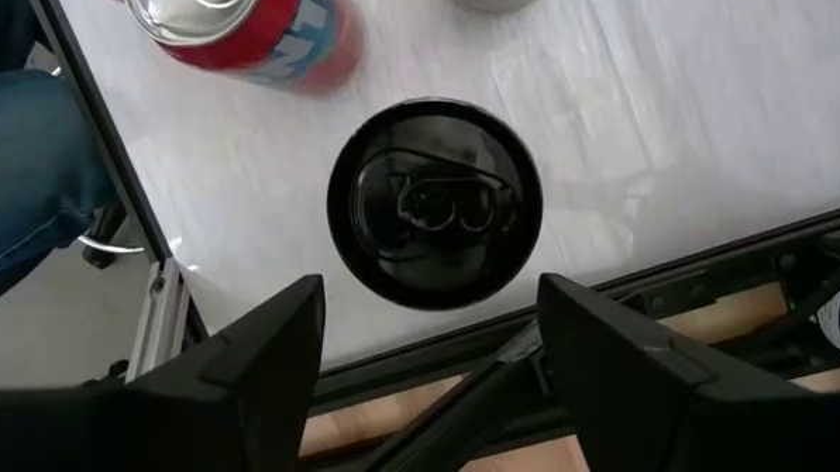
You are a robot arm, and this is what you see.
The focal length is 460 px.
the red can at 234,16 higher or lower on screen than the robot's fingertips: higher
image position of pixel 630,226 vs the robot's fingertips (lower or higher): higher
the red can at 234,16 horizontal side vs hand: left
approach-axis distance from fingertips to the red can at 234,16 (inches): 2.6
